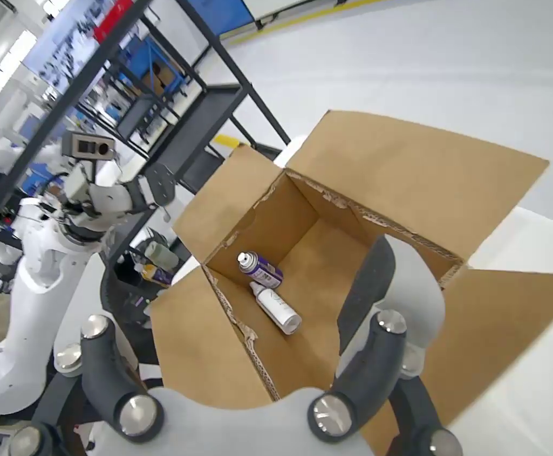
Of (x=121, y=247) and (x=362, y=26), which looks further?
(x=362, y=26)

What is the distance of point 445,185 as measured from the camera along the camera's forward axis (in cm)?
28.6

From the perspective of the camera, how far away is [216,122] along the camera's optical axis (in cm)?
77.3

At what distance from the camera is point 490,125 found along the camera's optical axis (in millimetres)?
1128

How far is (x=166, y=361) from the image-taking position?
14.64 inches

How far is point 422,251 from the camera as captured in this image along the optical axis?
0.950 ft

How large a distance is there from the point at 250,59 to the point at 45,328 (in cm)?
326.9

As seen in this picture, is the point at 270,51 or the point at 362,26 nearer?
the point at 362,26

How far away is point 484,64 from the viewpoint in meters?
1.271

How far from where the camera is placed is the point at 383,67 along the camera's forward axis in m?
1.656

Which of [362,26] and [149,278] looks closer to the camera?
[149,278]

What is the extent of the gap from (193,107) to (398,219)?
0.925 metres

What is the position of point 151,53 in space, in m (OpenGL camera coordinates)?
(-1.428, 1.991, -2.795)

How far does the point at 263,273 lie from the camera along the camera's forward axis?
47.9 cm

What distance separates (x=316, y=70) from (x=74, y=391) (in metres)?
2.383

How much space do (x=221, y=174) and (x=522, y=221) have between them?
477 millimetres

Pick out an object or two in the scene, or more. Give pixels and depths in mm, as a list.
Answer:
- white bottle [278,309]: 458 mm
- purple label [262,264]: 476 mm

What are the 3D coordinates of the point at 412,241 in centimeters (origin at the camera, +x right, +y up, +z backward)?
(14.3, -1.7, -29.0)
